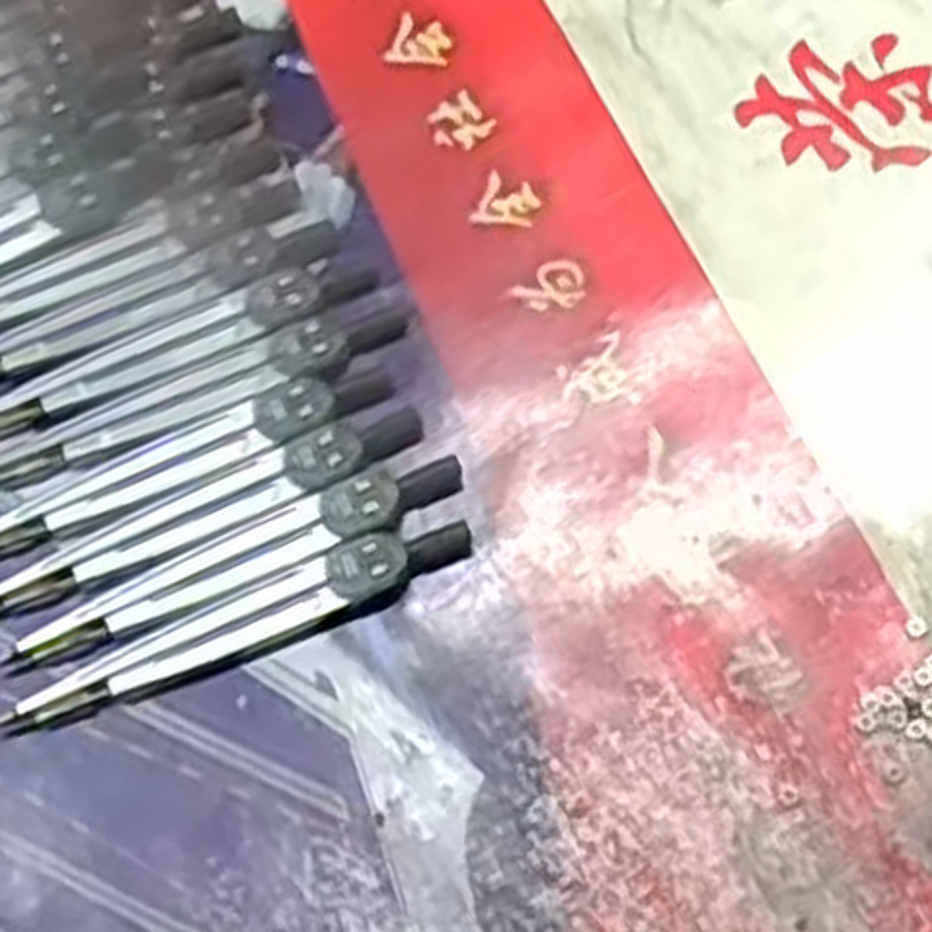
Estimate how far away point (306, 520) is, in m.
0.333
